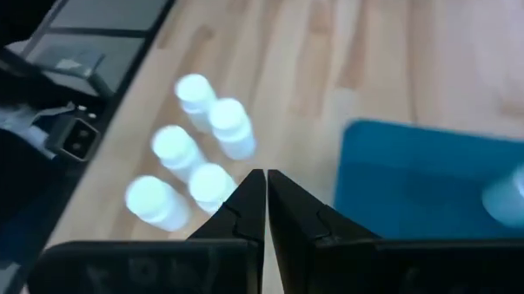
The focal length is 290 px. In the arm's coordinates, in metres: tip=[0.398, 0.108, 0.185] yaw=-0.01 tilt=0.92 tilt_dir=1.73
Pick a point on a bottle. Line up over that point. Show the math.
Bottle: at (157, 204)
Spot straight below the gripper: (298, 257)
Offset right in the picture ≈ -0.116 m
Offset up in the picture ≈ 0.038 m
Picture right, in the arm's axes = (cos(yaw), sin(yaw)) = (cos(-0.01), sin(-0.01)) = (1.000, -0.010)
Picture up, in the arm's axes = (-sin(yaw), cos(yaw)) = (0.010, 1.000)
Move = offset right × picture right + offset up × picture up = -0.116 × (1.000, -0.010) + 0.038 × (0.010, 1.000) = (-0.116, 0.039) m
New position = tip + move = (0.398, 0.108) + (-0.116, 0.039) = (0.282, 0.147) m
Distance to move = √((-0.116)² + 0.039²) = 0.122 m
Lined up before the move (within 0.02 m)? 0.122 ≥ 0.02, so no
